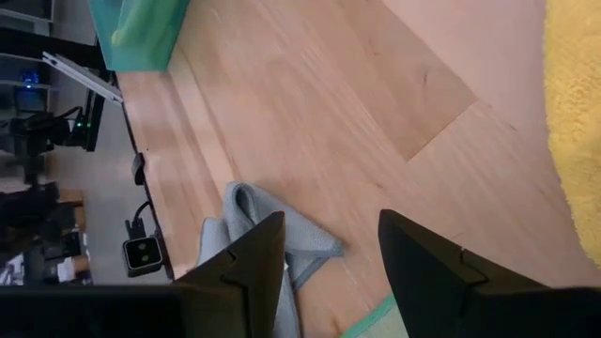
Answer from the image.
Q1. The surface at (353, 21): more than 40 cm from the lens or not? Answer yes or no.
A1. no

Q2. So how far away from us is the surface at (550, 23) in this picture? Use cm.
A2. Maybe 11.7 cm.

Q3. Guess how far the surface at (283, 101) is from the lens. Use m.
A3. It's roughly 0.246 m from the lens.

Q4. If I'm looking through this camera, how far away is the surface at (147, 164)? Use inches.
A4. About 19.3 in from the camera.

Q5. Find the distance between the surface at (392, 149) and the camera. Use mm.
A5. 177 mm or so.

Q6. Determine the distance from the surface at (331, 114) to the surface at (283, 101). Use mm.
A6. About 53 mm apart.

